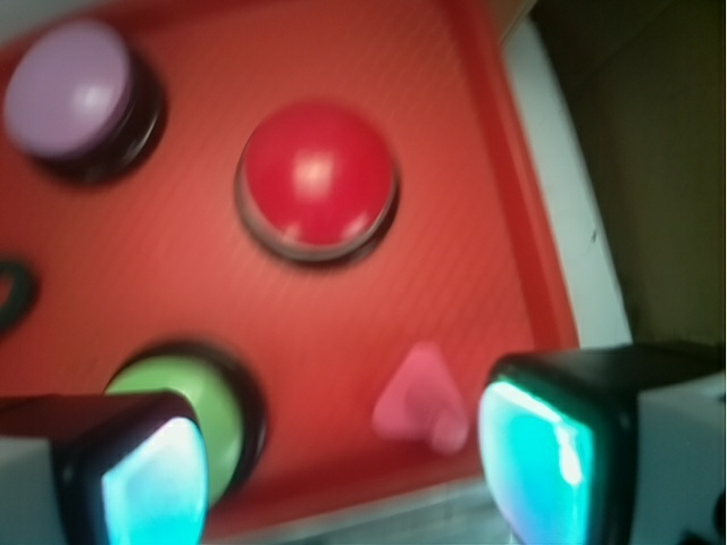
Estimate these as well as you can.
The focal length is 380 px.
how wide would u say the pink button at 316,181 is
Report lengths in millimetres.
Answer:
around 78 mm
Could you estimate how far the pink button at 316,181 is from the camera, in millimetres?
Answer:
around 173 mm
